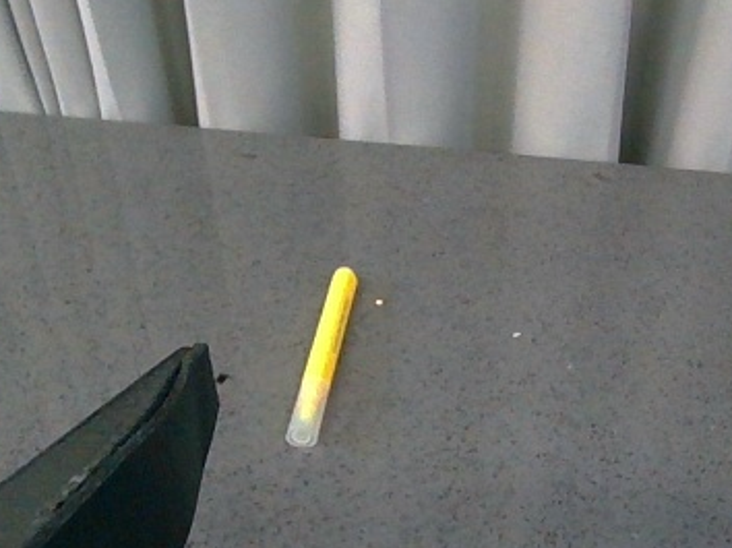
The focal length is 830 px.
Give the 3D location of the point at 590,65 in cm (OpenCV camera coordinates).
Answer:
(16.9, -15.7, 59.8)

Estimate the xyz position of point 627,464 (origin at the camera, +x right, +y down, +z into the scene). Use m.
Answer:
(0.129, 0.094, 0.402)

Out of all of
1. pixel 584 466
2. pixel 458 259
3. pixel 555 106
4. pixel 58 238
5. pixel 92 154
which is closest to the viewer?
pixel 584 466

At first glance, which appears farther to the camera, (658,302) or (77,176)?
(77,176)

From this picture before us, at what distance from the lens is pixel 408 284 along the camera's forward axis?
528 millimetres

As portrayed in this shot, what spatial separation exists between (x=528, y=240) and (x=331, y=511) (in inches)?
9.90

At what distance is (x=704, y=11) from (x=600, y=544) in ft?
1.295

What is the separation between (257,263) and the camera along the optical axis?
551 mm

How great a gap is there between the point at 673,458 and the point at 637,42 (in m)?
0.345

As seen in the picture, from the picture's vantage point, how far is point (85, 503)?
7.7cm

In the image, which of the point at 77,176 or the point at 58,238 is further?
the point at 77,176

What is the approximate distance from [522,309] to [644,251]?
113 millimetres

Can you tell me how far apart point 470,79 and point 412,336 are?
0.268 m

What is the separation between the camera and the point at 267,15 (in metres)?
0.658

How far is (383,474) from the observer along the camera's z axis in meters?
0.406

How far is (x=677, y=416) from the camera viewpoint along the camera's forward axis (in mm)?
426

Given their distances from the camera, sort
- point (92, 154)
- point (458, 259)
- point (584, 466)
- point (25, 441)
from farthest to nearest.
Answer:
point (92, 154) > point (458, 259) > point (25, 441) > point (584, 466)

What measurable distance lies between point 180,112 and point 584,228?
388 mm

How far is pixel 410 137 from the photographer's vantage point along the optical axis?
0.687m

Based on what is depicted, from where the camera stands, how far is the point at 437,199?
611 millimetres

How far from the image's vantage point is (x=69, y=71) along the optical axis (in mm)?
705

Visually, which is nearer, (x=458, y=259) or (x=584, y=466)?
(x=584, y=466)

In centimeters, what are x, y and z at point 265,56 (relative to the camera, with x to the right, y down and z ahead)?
(-8.1, -17.8, 67.9)
